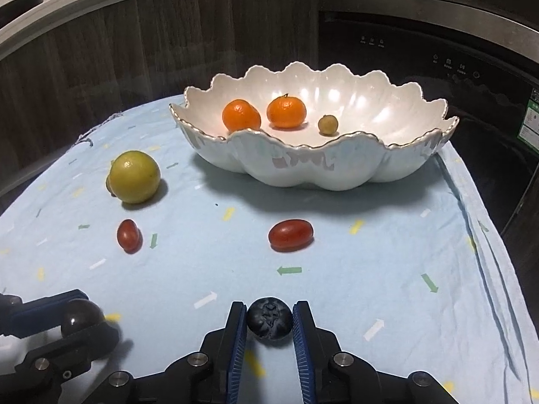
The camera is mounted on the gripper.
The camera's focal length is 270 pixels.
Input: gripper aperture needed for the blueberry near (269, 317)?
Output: 2.1 cm.
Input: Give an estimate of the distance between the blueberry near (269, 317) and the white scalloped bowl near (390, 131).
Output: 26.2 cm.
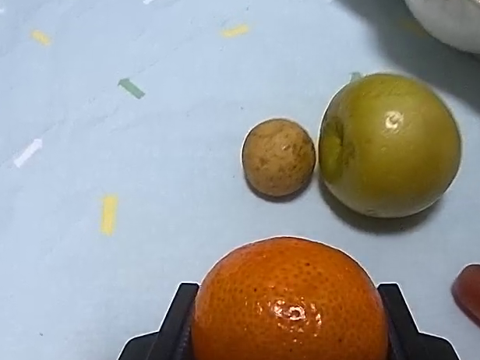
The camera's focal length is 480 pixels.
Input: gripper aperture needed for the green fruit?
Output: 4.5 cm.
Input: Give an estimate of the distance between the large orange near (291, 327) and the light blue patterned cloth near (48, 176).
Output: 12.5 cm.
